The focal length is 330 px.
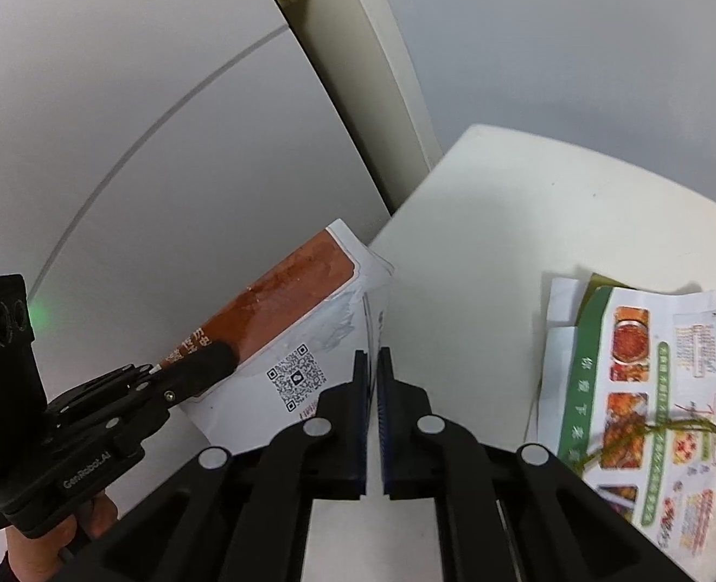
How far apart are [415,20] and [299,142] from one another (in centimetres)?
15.8

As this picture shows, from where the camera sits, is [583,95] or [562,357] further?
[583,95]

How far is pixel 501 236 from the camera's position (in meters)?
0.183

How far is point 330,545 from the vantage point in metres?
0.133

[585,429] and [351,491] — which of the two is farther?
[585,429]

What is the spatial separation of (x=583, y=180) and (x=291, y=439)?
22.2 cm

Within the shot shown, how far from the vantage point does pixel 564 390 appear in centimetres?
12.4

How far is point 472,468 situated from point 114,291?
0.272 m

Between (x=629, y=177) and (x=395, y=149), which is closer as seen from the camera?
(x=629, y=177)

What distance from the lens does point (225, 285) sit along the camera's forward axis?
0.292 meters

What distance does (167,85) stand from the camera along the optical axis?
179mm

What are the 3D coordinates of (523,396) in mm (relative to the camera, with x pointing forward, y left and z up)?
(136, -76, -50)

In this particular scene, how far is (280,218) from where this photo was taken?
304 mm

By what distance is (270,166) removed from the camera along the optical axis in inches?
10.72

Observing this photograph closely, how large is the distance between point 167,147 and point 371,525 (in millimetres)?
275

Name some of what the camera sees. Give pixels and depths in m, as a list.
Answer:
- green-bordered food leaflet (644,384): 0.106 m
- white tabletop (562,205): 0.174 m

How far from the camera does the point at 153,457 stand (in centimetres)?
29.5

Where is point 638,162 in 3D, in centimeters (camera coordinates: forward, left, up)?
(18.2, -22.6, 10.2)
